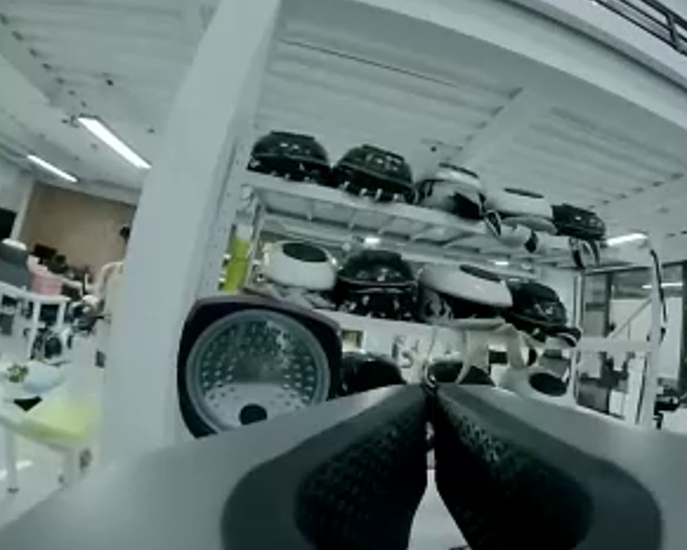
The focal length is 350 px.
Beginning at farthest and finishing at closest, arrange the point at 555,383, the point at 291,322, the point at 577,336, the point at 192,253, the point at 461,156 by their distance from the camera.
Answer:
the point at 461,156, the point at 555,383, the point at 577,336, the point at 192,253, the point at 291,322

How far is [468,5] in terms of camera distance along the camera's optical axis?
1.237 metres

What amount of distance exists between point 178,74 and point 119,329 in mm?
2307

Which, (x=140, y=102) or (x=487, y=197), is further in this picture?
(x=140, y=102)

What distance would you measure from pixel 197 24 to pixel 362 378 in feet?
6.481

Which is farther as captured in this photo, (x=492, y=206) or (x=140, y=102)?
(x=140, y=102)

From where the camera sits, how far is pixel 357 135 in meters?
3.037

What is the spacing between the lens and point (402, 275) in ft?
4.393

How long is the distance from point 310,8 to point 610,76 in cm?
152.2

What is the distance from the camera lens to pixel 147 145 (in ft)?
13.925

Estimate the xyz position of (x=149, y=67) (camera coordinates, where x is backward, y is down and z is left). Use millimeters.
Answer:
(-2464, -1555, 1603)

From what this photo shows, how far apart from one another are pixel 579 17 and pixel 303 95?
6.501 ft

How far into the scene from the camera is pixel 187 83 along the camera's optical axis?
3.704 ft

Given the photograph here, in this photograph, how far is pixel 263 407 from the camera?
0.623 m

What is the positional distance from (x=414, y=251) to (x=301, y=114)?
1.717 metres

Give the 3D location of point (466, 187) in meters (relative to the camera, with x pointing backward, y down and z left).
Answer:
(-1.297, -0.337, -0.472)

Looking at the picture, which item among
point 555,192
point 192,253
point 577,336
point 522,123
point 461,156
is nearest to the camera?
point 192,253

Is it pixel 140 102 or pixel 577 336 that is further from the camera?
pixel 140 102

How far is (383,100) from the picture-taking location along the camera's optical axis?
2.386 metres

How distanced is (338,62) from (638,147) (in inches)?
94.17

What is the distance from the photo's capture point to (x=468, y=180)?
4.364 feet

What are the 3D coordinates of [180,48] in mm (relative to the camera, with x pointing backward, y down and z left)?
(-2160, -1510, 1205)

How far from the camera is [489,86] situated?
1911 mm
